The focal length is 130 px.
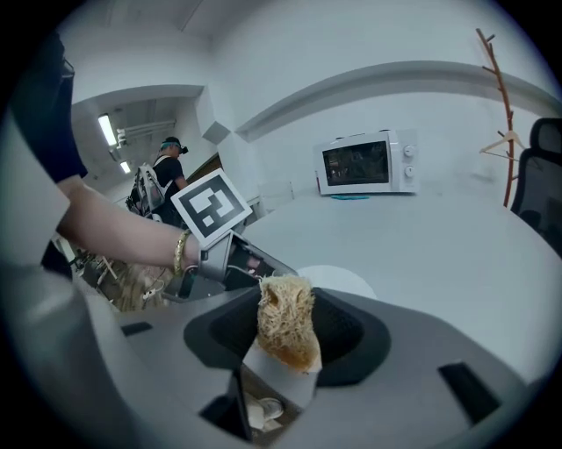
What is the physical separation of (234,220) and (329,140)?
103.1cm

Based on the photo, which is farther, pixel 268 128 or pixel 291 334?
pixel 268 128

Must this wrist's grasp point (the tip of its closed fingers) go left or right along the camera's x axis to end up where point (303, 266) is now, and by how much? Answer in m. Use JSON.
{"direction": "right", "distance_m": 0.040}

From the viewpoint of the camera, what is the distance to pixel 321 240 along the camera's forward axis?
30.1 centimetres

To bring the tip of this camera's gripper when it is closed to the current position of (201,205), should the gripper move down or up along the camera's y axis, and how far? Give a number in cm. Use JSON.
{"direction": "up", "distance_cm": 7.1}

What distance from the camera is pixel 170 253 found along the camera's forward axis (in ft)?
0.45

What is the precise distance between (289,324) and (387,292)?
0.477ft

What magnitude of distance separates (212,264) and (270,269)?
2.79 inches

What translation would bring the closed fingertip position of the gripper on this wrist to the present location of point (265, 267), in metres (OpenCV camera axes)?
(-0.018, 0.003, 0.055)

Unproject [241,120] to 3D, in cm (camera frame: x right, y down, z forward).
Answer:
(-42.3, -100.3, 107.1)

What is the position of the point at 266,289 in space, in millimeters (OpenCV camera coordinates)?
(-15, 54, 100)

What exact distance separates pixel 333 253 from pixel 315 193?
0.56 meters

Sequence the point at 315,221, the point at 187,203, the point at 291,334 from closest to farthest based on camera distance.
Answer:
1. the point at 291,334
2. the point at 187,203
3. the point at 315,221

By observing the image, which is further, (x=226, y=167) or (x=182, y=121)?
(x=182, y=121)

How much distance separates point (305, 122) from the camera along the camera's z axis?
2.957 ft

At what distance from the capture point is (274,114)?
0.99 m

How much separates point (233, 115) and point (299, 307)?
1645 millimetres

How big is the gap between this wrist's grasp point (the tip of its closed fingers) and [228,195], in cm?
10.3

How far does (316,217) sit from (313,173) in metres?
0.74

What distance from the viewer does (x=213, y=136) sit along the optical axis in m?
1.26

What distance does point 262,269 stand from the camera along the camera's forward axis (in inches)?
6.32

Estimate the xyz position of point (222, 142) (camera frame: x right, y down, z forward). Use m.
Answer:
(-0.728, -0.941, 1.321)

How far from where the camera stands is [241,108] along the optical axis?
1010 mm

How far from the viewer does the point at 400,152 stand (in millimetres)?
349

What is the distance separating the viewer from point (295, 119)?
0.93m

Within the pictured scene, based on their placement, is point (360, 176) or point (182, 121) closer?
point (360, 176)

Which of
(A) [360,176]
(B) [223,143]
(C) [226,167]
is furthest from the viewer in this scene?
(C) [226,167]
